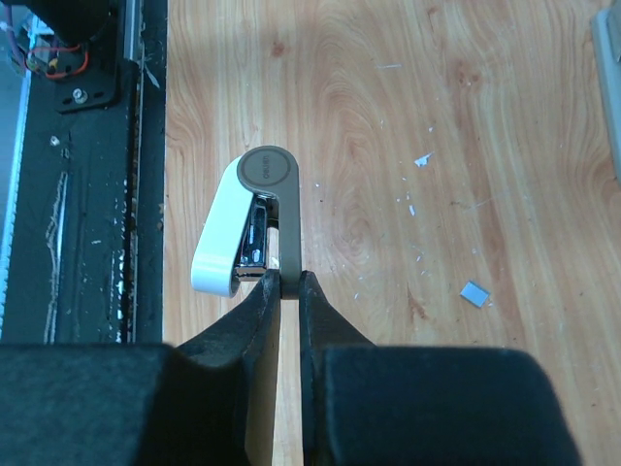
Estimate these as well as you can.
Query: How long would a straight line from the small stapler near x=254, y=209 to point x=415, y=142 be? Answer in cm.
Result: About 19.8 cm.
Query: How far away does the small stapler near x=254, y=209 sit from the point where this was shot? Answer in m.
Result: 0.154 m, roughly.
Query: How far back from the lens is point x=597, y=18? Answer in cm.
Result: It's 29.6 cm away.
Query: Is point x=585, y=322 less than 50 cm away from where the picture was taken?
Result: Yes
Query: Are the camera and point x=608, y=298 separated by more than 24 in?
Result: No
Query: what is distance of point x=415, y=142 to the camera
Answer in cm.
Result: Its depth is about 30.7 cm.
